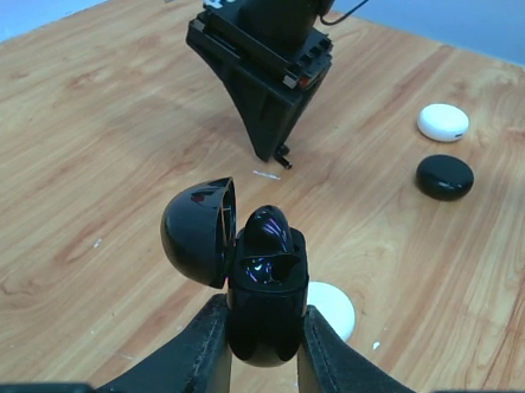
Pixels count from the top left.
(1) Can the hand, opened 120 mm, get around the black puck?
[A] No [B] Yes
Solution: B
